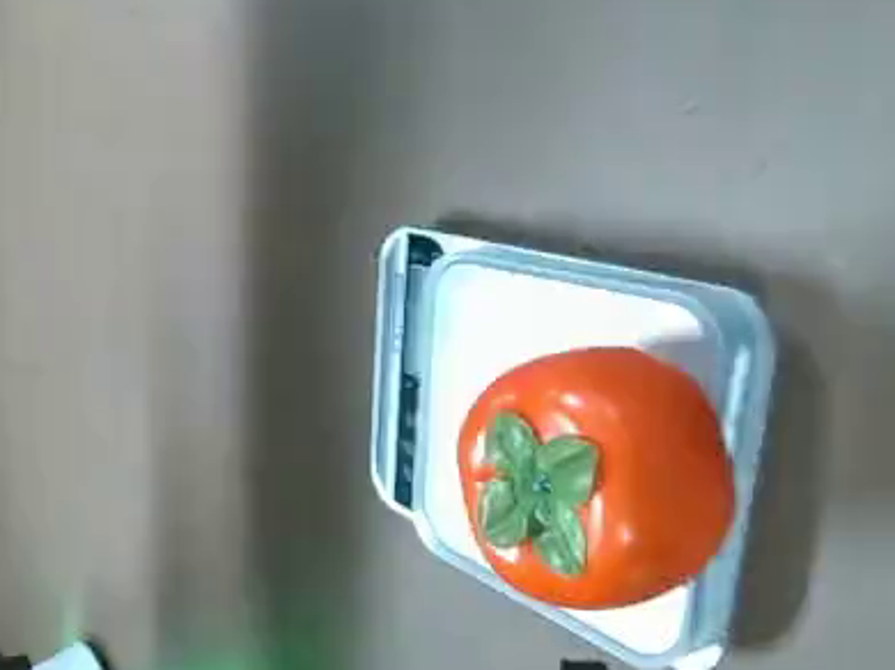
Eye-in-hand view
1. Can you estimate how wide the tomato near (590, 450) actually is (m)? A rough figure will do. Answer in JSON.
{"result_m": 0.08}
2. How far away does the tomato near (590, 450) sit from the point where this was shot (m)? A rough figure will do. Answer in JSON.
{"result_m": 0.25}
